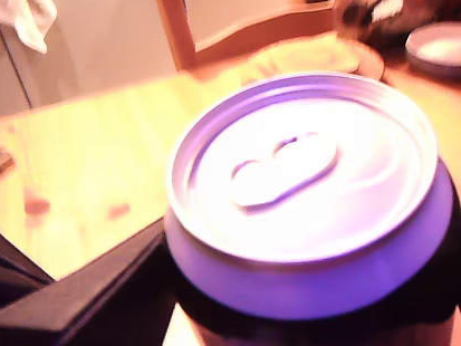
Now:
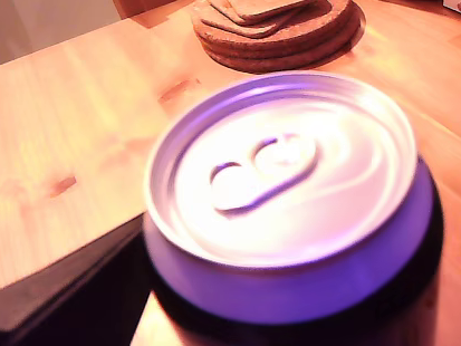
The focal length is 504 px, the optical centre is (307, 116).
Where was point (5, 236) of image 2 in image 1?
[64, 249]
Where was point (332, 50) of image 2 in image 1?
hidden
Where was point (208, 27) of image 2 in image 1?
hidden
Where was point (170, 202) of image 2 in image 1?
moved
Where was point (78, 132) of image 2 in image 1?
[134, 166]
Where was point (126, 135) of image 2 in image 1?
hidden
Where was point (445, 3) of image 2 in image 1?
out of view
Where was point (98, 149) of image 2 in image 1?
[151, 183]
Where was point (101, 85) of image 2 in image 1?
[156, 128]
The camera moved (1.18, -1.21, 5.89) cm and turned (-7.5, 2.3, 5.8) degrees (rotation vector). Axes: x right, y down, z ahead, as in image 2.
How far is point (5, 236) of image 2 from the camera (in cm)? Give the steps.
Same point in image 1: (64, 249)
Lens distortion: small
Without the rotation = (64, 249) rotated by (7.5, -2.3, -5.8) degrees = (57, 207)
Parallax in x = 57 − 5 = 52 px
Pixels from centre = 57 − 307 = -250 px
Depth = (focal length × move right − pixels from centre × move ahead) / parallax = (504 × 1.18 − (-250) × 5.89) / 52 = (594.72 − (-1472.5)) / 52 = 2067.22 / 52 = 39.8 cm
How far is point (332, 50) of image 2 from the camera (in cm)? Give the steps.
Same point in image 1: hidden, so can't triangulate
Estimated depth ≈ 52.7 cm
